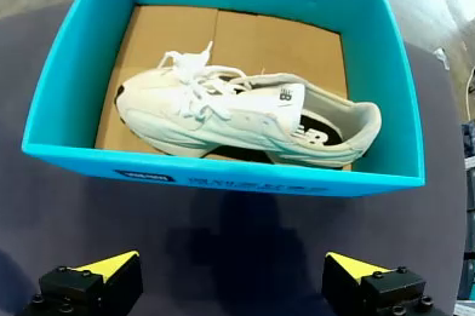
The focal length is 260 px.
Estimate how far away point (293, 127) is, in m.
0.214
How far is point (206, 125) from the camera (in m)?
0.239
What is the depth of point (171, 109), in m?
0.246
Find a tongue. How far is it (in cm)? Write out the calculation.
Location: (280, 102)
Edge pixels: (242, 108), (302, 108)
Size in the image = 302 − 242 = 60 px
Real size ≈ 5.2 cm
Distance = focal length × real size / size in the image = 260 × 5.2 / 60 = 22.5 cm
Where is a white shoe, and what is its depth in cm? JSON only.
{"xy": [188, 108], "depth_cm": 23.6}
